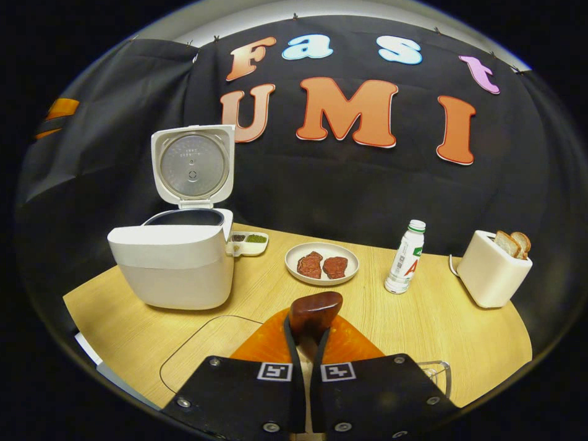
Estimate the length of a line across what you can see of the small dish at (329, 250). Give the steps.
Actual span ≈ 20.6 cm
Opposite edges: (285, 261), (358, 267)
Span in the image = sqrt((358 - 285)^2 + (267 - 261)^2) = 73 px
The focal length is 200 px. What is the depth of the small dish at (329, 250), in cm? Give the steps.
Distance = focal length * actual span / span in the image = 200 * 20.6 / 73 = 56.4 cm
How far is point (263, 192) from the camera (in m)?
0.831
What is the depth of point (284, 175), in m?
0.777
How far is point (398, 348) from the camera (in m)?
0.254
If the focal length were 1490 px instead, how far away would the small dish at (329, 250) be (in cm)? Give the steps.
Distance = focal length * actual span / span in the image = 1490 * 20.6 / 73 = 420.5 cm
